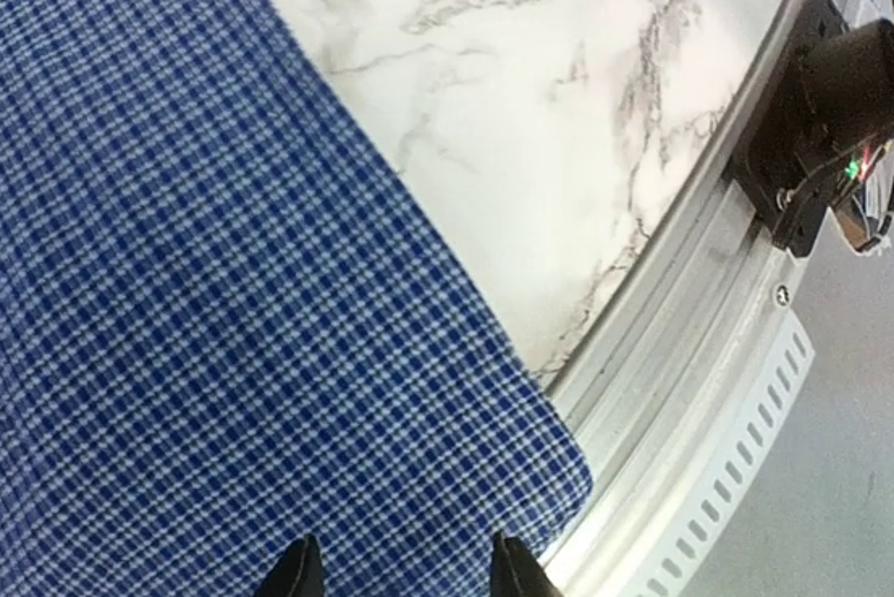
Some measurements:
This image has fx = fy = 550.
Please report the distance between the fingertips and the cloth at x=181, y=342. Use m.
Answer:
0.092 m
